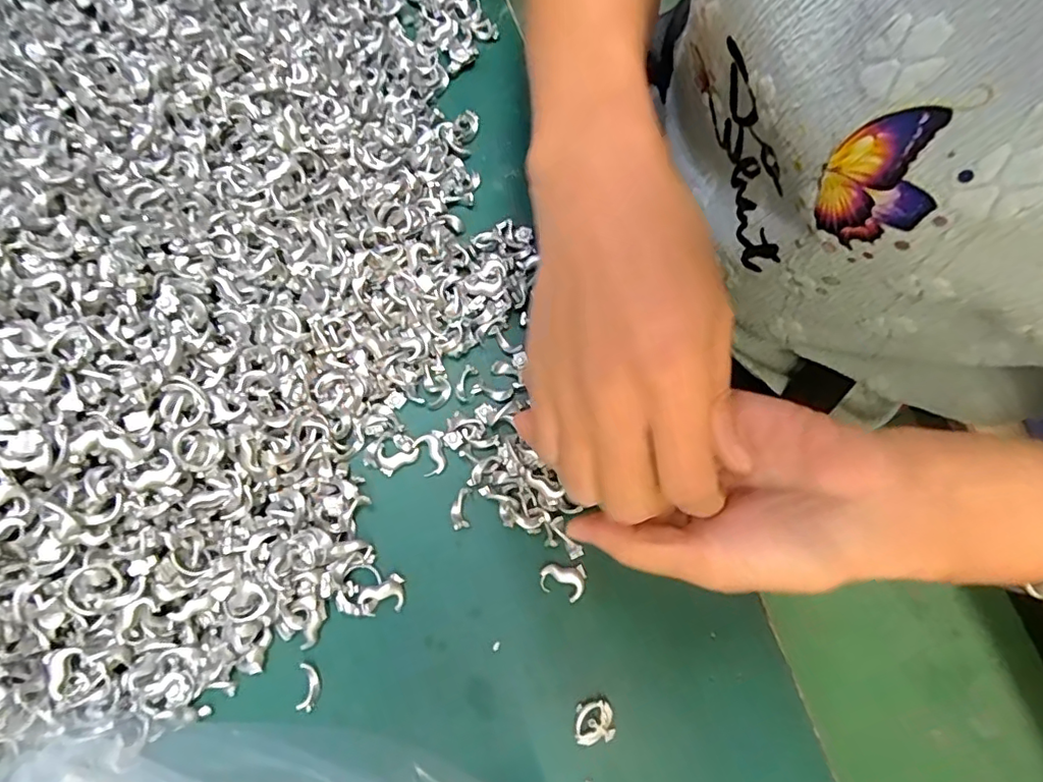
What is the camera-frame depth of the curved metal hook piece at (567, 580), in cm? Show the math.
Edge pixels: (539, 583), (585, 583)
Physical size across the view ~ 2.1 cm
Size in the image = 585 - 539 = 46 px
Focal length ~ 570 px
Distance from the camera = focal length * physical size / size in the image = 570 * 2.1 / 46 = 26.0 cm
